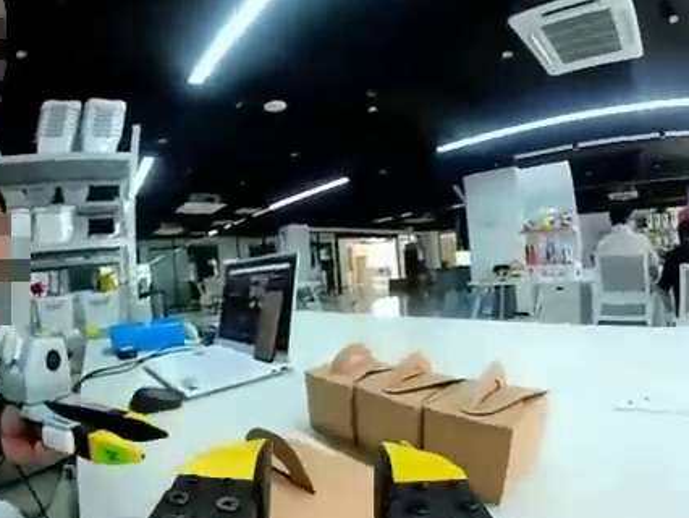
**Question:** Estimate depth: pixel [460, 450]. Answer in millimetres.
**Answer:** Around 260 mm.

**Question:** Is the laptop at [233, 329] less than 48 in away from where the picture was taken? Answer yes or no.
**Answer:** Yes

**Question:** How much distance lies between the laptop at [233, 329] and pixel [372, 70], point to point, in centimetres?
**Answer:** I get 267.2 cm.

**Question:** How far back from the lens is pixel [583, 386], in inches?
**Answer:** It's roughly 17.2 in from the lens.

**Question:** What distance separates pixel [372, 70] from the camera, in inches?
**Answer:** About 106.2 in from the camera.

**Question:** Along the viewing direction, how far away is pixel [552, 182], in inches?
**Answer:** I'd say 139.6 in.

